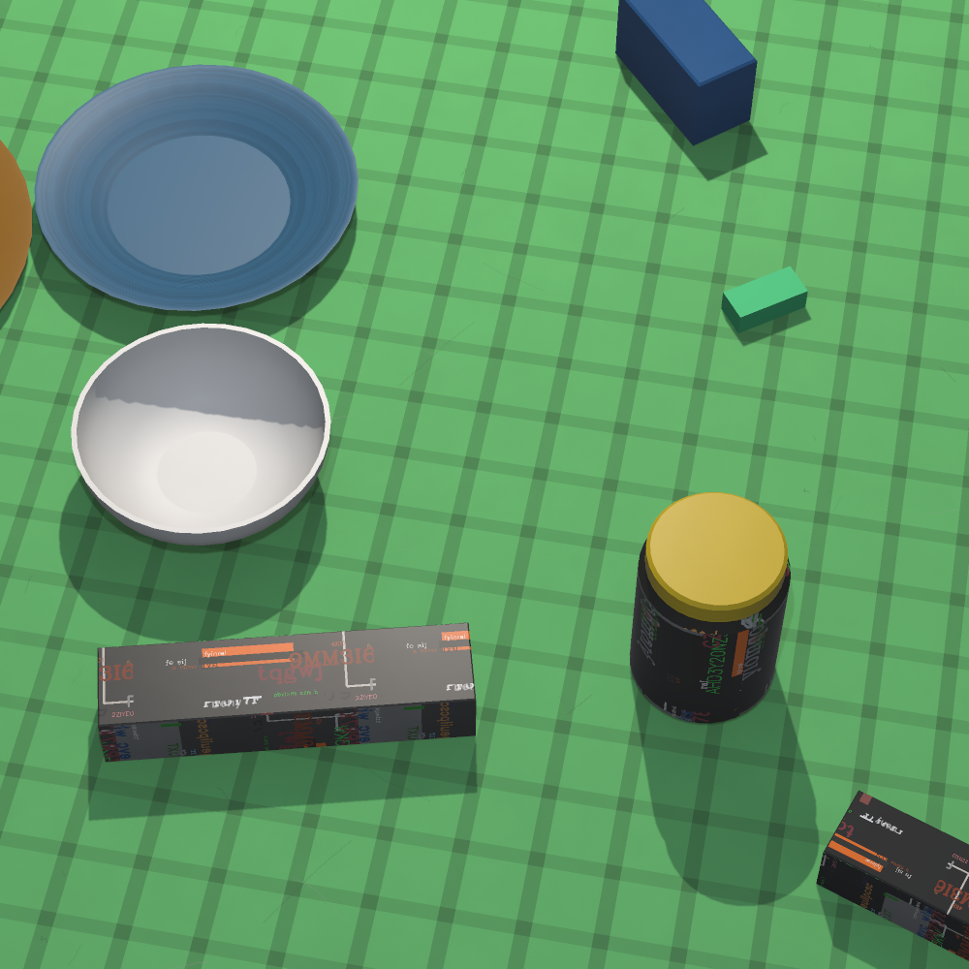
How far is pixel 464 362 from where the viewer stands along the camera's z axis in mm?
1646

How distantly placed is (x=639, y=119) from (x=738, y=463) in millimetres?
265

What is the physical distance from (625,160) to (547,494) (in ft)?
0.834

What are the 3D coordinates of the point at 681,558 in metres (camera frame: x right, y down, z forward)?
(0.100, 0.037, 1.431)

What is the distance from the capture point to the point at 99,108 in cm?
173.0

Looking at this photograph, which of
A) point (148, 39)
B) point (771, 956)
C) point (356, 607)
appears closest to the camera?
point (771, 956)

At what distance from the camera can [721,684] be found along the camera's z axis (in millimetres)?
1471

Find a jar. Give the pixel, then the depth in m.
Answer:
(709, 608), 1.416 m

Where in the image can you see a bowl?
[201,433]

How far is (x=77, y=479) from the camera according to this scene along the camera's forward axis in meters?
1.597

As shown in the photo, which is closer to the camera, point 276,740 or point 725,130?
point 276,740

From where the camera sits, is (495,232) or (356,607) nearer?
(356,607)

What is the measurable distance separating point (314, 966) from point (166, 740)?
14.5 cm

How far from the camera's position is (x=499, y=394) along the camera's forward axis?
1.633 m

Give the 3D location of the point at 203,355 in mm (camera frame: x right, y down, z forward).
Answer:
(-160, -74, 1611)

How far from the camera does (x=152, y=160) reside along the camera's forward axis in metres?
1.727

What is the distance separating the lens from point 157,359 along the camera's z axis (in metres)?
1.605

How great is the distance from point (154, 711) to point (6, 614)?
12.8cm

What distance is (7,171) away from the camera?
1.708 metres
